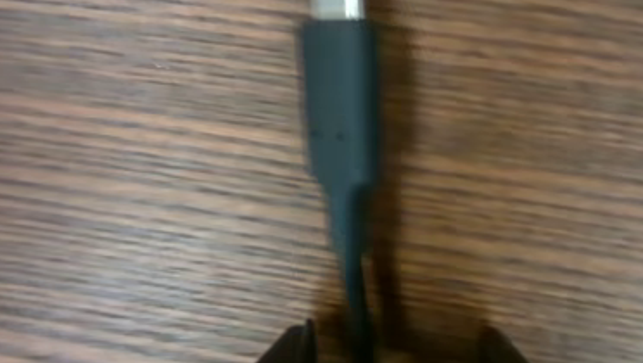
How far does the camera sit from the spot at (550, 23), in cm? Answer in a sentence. From the viewpoint of this photo, the spot at (550, 23) is 7.4 centimeters away.
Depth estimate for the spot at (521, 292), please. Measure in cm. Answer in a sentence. In camera coordinates, the spot at (521, 292) has a depth of 8.9 centimeters.
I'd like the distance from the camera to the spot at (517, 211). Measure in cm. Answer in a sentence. From where the picture was taken, the spot at (517, 211) is about 8.4 centimeters away.
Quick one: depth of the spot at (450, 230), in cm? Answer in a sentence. From the look of it, the spot at (450, 230) is 8.8 centimeters from the camera.
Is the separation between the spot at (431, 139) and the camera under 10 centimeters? Yes.
